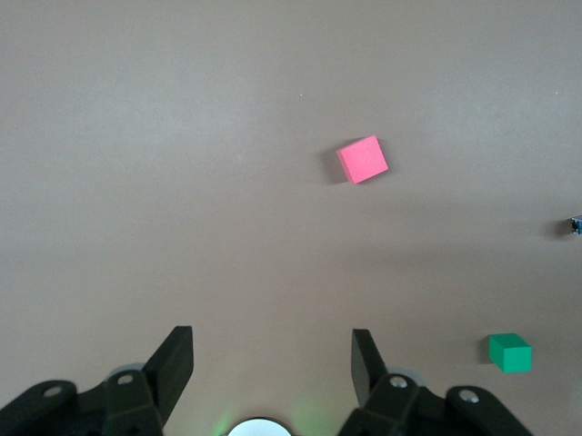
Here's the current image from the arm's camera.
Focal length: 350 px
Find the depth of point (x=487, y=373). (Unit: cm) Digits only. 69.1
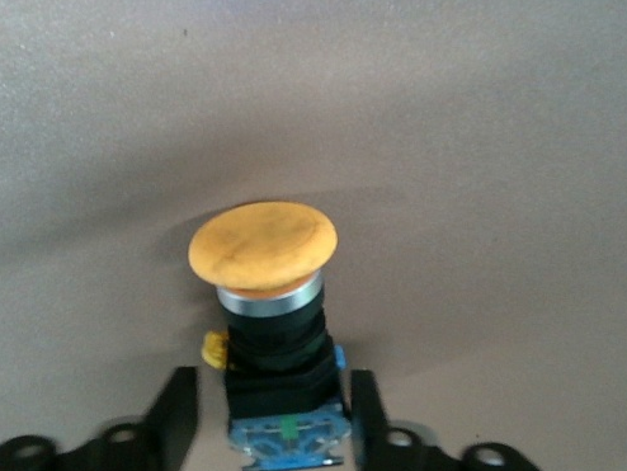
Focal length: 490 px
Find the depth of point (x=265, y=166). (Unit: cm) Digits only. 13.9
